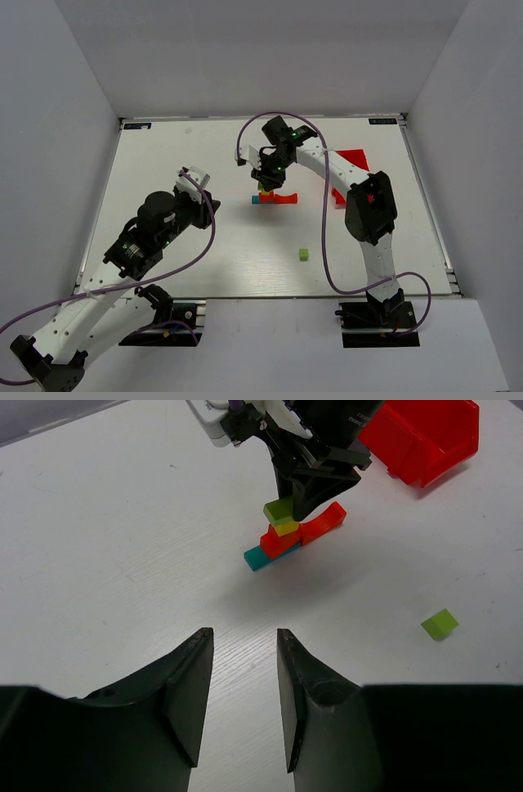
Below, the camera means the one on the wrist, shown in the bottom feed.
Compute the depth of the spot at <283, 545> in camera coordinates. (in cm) 40.7 cm
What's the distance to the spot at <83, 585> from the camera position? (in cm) 41.4 cm
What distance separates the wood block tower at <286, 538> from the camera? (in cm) 39.8 cm
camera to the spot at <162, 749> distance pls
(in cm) 7.5 cm
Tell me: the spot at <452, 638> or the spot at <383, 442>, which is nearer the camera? The spot at <452, 638>
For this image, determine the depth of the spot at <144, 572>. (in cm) 42.5 cm
